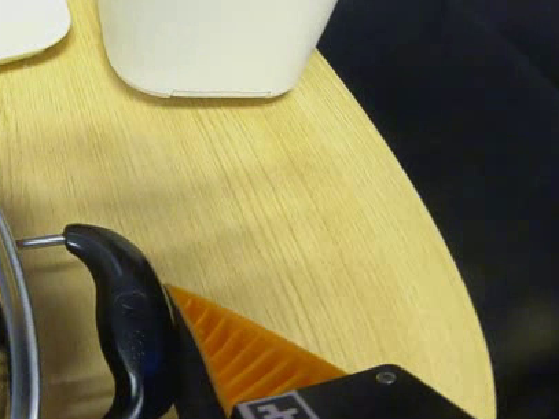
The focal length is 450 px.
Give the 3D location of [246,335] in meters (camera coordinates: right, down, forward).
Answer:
(-0.006, 0.041, 0.125)

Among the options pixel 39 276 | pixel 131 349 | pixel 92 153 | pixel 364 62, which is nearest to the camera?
pixel 131 349

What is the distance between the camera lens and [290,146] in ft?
0.861

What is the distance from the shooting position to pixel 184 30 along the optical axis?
192mm

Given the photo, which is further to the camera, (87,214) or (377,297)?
(377,297)

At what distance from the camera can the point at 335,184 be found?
261mm

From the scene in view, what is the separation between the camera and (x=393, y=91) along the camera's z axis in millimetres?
681

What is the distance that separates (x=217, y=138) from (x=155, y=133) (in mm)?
36

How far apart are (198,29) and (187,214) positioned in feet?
0.338

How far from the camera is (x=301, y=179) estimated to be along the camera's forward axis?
253 millimetres

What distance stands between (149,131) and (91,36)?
3.81 inches

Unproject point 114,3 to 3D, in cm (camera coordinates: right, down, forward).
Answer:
(-8.3, -12.6, 20.1)

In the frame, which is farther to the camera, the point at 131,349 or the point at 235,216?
the point at 235,216

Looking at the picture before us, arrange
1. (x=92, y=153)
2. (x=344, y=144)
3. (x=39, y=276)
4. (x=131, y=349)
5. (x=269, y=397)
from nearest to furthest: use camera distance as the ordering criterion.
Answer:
(x=269, y=397) → (x=131, y=349) → (x=39, y=276) → (x=92, y=153) → (x=344, y=144)

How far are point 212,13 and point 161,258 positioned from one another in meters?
0.133

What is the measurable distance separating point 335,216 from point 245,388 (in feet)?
0.526

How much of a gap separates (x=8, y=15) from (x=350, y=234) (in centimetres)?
26.1

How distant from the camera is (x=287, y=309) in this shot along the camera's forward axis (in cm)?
21.3

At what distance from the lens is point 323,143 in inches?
10.77

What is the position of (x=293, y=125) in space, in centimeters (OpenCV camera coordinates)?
(0.9, -5.7, 27.1)

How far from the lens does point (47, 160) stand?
19.6 cm

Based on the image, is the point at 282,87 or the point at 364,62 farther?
the point at 364,62

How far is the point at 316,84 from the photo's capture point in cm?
30.0
